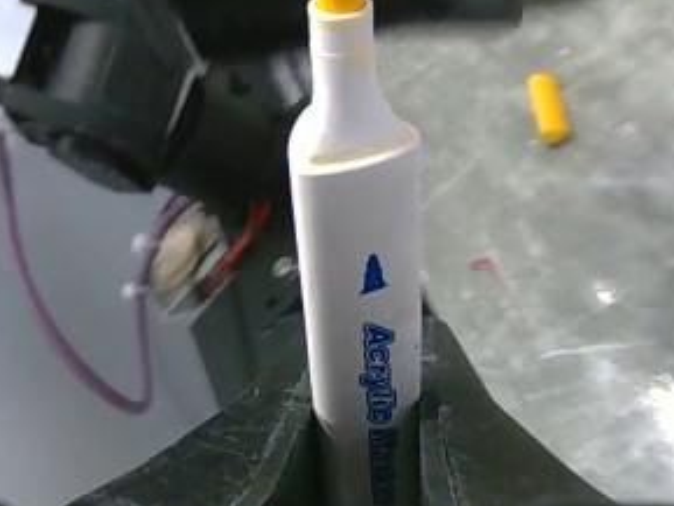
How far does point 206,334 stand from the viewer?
1.672 feet

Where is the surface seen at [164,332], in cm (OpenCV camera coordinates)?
(-9.9, 4.5, 53.9)

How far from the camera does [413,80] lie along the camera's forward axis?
0.47 meters

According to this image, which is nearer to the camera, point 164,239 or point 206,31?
point 206,31

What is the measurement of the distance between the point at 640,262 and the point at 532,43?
0.419ft

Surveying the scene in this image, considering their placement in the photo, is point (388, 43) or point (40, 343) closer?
point (388, 43)

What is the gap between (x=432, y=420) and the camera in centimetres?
10.0

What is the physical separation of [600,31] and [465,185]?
9.2cm

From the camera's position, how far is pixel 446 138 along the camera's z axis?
43.9 cm

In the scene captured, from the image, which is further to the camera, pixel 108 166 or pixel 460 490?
pixel 108 166

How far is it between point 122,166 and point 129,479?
13.91 inches

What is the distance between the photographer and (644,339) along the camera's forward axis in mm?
336

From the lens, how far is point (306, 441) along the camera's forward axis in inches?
3.97

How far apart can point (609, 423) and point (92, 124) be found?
251 mm

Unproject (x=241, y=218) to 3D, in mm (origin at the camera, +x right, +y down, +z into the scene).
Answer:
(-51, -19, 504)

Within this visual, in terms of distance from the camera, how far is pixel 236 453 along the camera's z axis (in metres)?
0.09

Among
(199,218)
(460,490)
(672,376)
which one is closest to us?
(460,490)

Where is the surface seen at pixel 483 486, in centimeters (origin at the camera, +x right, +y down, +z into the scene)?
(1.3, 2.1, 8.1)

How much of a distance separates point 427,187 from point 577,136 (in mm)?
87

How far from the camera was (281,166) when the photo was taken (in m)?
0.50

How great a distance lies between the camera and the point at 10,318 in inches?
26.67

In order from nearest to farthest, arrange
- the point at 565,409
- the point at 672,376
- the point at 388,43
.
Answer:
the point at 672,376, the point at 565,409, the point at 388,43

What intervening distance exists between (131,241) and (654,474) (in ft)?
1.24
